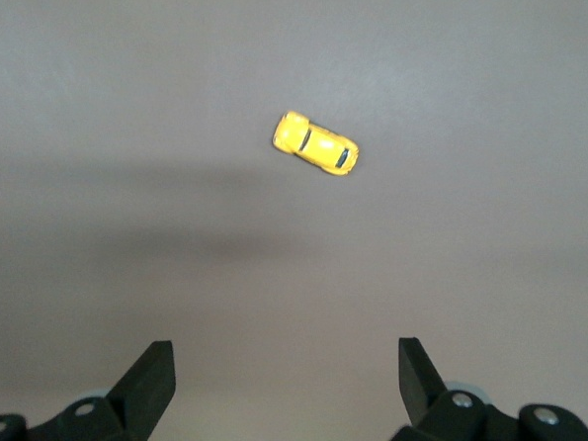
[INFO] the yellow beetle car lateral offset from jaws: right: 3 cm
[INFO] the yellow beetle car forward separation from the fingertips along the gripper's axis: 30 cm
